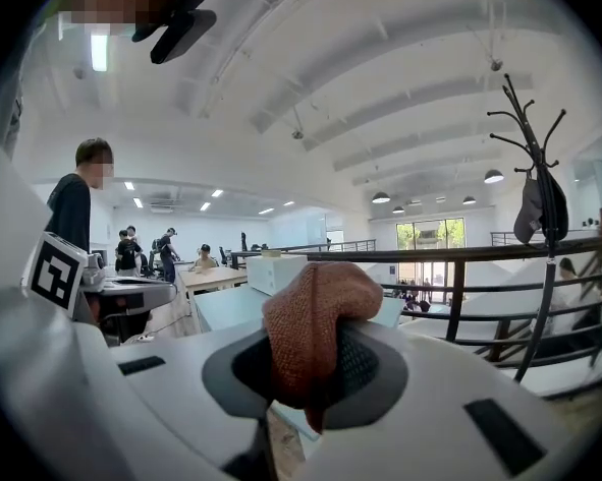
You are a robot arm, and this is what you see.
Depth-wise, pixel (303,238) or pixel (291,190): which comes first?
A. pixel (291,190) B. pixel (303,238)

A

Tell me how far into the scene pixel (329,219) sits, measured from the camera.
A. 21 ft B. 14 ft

A

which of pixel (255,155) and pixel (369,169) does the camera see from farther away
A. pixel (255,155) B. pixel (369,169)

B

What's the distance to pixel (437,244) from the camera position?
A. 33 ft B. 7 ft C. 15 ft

C

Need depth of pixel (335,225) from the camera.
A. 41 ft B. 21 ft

B

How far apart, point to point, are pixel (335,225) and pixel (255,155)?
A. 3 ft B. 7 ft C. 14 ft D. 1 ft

C

